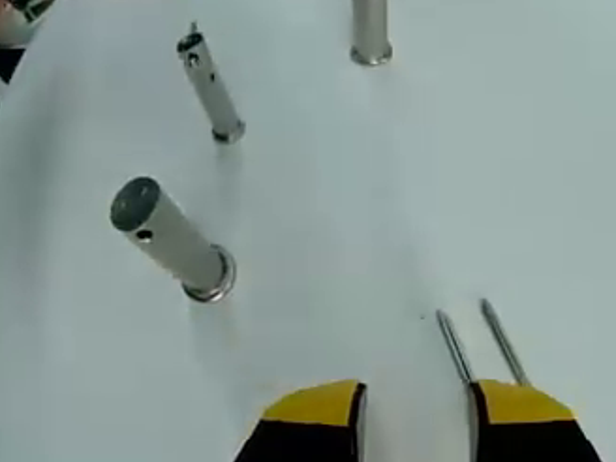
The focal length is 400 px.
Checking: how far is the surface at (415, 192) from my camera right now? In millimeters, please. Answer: The surface at (415, 192) has a depth from the camera of 176 mm.
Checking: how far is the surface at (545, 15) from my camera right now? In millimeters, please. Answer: The surface at (545, 15) has a depth from the camera of 225 mm.
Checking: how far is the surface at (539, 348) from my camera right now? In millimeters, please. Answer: The surface at (539, 348) has a depth from the camera of 135 mm.
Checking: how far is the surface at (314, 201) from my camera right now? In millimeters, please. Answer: The surface at (314, 201) has a depth from the camera of 183 mm.
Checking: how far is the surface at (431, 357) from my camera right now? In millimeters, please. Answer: The surface at (431, 357) has a depth from the camera of 143 mm.
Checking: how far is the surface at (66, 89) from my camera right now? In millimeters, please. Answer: The surface at (66, 89) has a depth from the camera of 274 mm.
